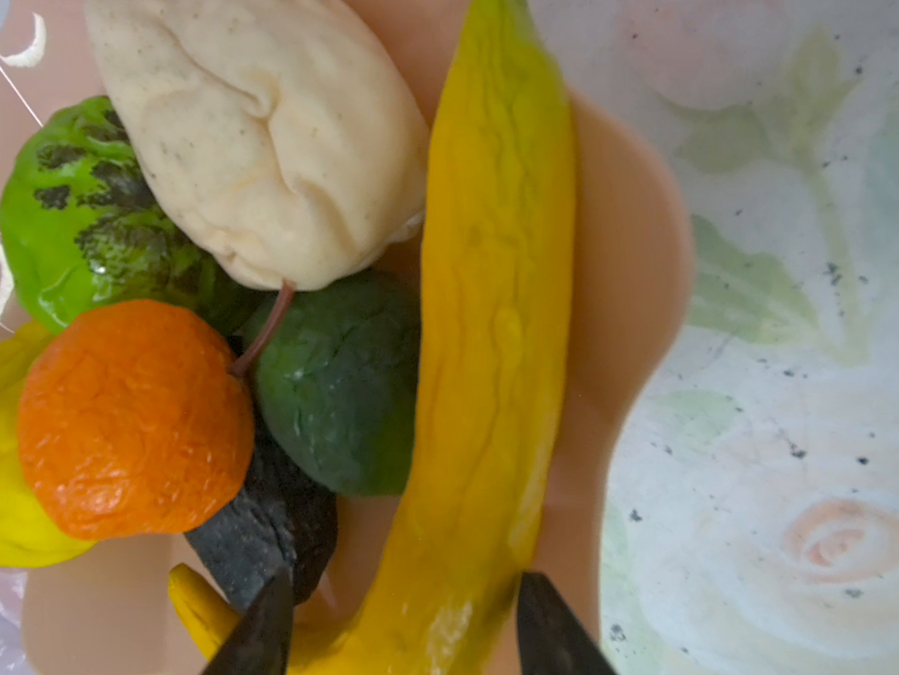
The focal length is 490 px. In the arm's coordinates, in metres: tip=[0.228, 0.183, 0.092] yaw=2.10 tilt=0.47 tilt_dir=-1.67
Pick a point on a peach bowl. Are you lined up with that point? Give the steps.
Peach bowl: pixel (108, 626)
Going straight down, the gripper lands at: (494, 427)
Offset right in the picture: about -0.125 m
Offset up in the picture: about -0.067 m
Picture right, in the arm's axes = (cos(yaw), sin(yaw)) = (cos(2.10), sin(2.10)) = (-0.505, 0.863)
Picture up, in the arm's axes = (-sin(yaw), cos(yaw)) = (-0.863, -0.505)
Move = offset right * picture right + offset up * picture up = -0.125 * (-0.505, 0.863) + (-0.067) * (-0.863, -0.505) = (0.121, -0.074) m
Goal = tip + move = (0.228, 0.183) + (0.121, -0.074) = (0.349, 0.109) m
Distance to move = sqrt(0.121^2 + (-0.074)^2) = 0.142 m
Lined up (within 0.02 m)? 0.142 >= 0.02, so no
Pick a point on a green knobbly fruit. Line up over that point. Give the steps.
Green knobbly fruit: pixel (94, 247)
Going straight down, the gripper lands at: (494, 427)
Offset right in the picture: about -0.083 m
Offset up in the picture: about 0.060 m
Picture right, in the arm's axes = (cos(yaw), sin(yaw)) = (cos(2.10), sin(2.10)) = (-0.505, 0.863)
Picture up, in the arm's axes = (-sin(yaw), cos(yaw)) = (-0.863, -0.505)
Move = offset right * picture right + offset up * picture up = -0.083 * (-0.505, 0.863) + 0.060 * (-0.863, -0.505) = (-0.010, -0.102) m
Goal = tip + move = (0.228, 0.183) + (-0.010, -0.102) = (0.218, 0.081) m
Distance to move = sqrt((-0.010)^2 + (-0.102)^2) = 0.102 m
Lined up to begin with (within 0.02 m)? 0.102 >= 0.02, so no
